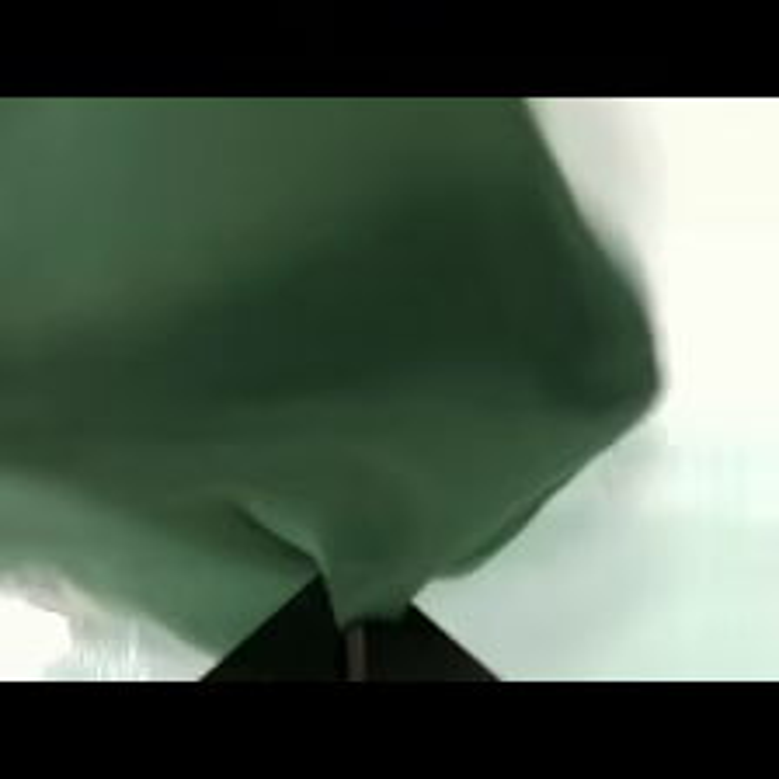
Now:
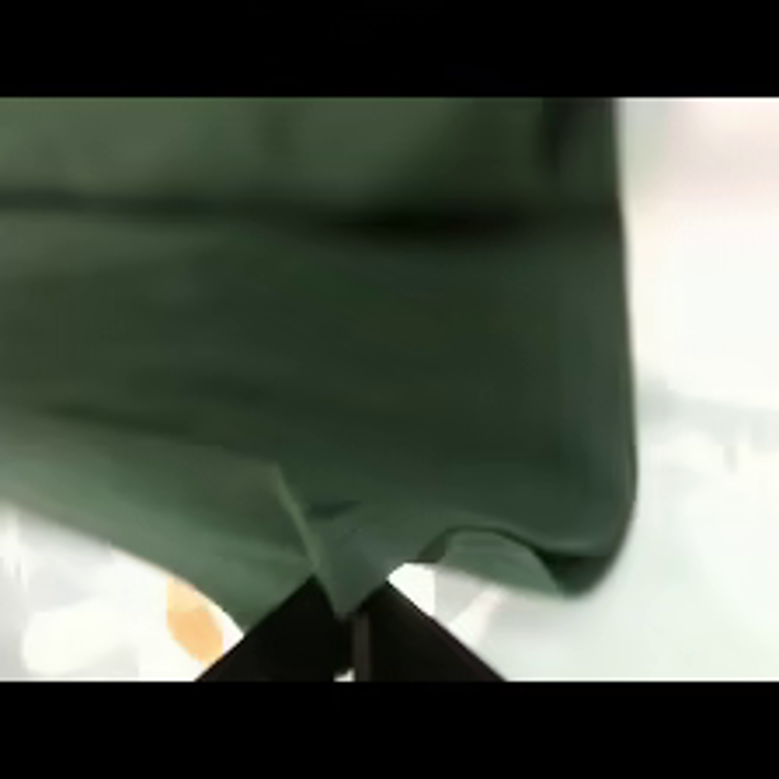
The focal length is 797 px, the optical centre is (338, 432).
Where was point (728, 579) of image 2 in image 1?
[747, 562]
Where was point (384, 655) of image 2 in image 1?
on the gripper
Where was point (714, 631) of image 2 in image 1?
[744, 613]
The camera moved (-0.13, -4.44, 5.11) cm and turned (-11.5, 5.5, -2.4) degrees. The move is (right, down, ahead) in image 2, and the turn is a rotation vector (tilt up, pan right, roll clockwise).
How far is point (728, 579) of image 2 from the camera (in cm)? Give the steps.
Same point in image 1: (747, 562)
Lens distortion: small
Without the rotation = (747, 562) rotated by (11.5, -5.5, 2.4) degrees = (648, 413)
Parallax in y = 413 - 579 = -166 px
Pixels from centre = 413 - 432 = -19 px
Depth = (focal length * move down - pixels from centre * move ahead) / parallax = (797 * (-4.44) - (-19) * 5.11) / (-166) = (-3538.68 - (-97.09)) / (-166) = -3441.59 / (-166) = 20.7 cm
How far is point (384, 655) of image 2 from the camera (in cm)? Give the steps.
Same point in image 1: it moves with the camera, so can't triangulate
Estimated depth ≈ 14.5 cm
